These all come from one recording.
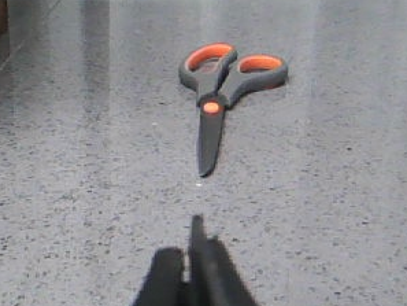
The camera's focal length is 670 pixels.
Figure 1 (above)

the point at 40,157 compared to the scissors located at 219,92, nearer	the point at 40,157
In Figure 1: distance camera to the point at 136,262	28.7 cm
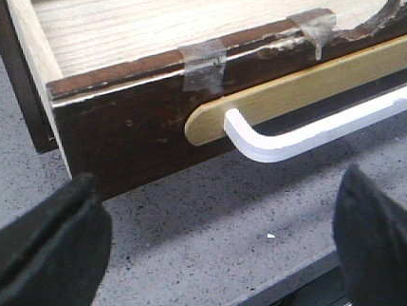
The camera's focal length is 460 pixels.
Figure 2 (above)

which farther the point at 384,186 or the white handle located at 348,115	the point at 384,186
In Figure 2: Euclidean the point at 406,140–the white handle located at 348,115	21.2 cm
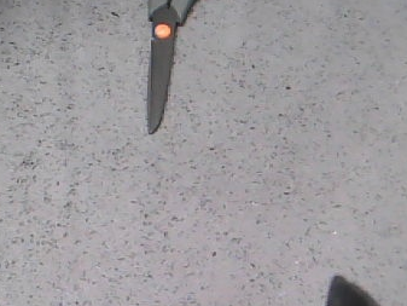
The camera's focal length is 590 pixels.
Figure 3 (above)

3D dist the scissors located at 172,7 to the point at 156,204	15.2 cm
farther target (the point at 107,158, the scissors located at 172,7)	the scissors located at 172,7
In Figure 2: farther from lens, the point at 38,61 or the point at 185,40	the point at 185,40
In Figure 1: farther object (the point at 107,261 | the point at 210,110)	the point at 210,110
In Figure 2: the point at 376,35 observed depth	24.2 cm
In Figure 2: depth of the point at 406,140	41.2 cm
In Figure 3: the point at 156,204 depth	31.7 cm
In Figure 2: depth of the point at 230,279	33.5 cm
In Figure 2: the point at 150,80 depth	19.4 cm
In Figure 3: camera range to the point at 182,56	38.8 cm
